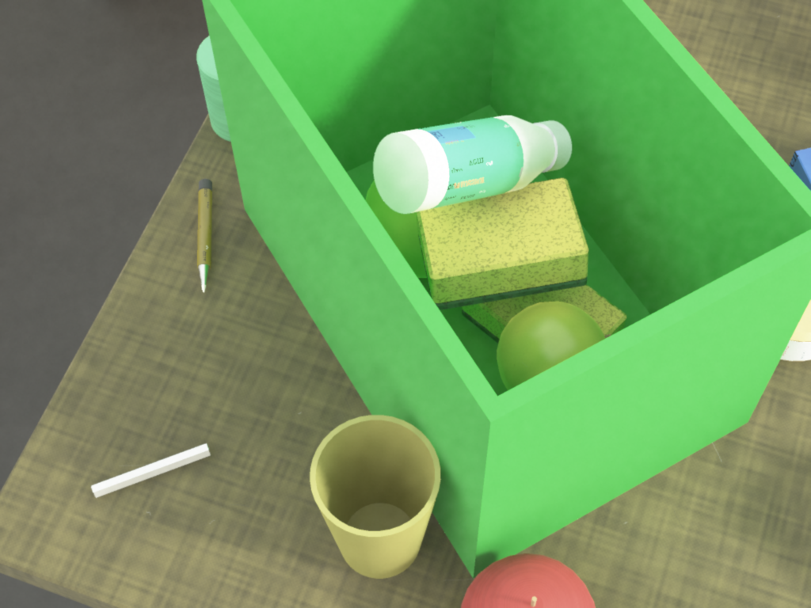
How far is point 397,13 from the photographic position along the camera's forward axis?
32.16 inches

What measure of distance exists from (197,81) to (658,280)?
4.451 feet

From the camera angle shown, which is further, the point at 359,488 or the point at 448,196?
the point at 359,488

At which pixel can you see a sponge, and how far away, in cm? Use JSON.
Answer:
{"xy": [504, 245], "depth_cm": 77.1}

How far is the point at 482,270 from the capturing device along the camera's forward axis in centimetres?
76.3

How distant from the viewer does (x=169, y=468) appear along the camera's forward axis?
2.677 feet

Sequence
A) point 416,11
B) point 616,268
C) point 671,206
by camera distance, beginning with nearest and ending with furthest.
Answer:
1. point 671,206
2. point 416,11
3. point 616,268

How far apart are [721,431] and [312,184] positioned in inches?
12.00

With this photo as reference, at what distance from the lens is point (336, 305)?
0.781 metres

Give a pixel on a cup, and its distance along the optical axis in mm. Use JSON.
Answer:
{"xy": [376, 492], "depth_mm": 793}

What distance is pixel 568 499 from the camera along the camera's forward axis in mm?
758

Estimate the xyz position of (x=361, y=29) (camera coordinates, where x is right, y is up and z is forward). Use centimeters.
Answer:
(-2.7, 16.6, 81.2)

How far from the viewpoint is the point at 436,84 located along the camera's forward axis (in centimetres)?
89.9

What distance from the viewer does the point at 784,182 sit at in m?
0.656

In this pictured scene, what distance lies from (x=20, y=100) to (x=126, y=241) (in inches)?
12.48

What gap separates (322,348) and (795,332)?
0.296 meters

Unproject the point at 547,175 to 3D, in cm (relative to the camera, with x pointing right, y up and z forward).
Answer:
(9.7, 8.8, 91.7)

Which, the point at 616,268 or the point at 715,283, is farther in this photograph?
the point at 616,268

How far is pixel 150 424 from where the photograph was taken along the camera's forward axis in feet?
2.743
